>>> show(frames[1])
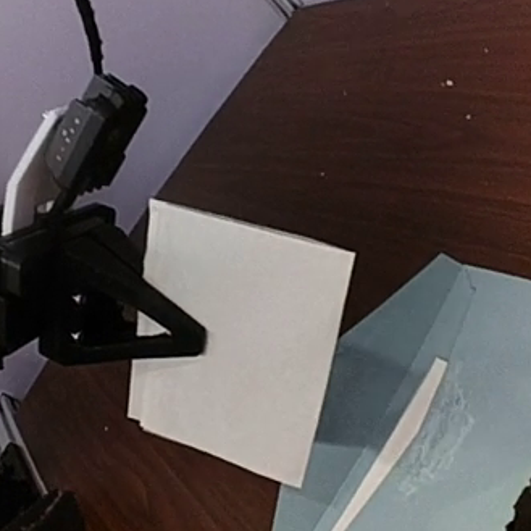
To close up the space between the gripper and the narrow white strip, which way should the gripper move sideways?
Right

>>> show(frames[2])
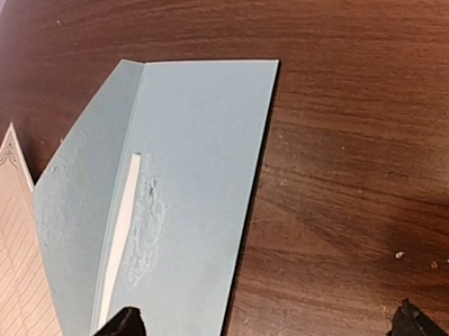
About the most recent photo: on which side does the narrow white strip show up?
Left

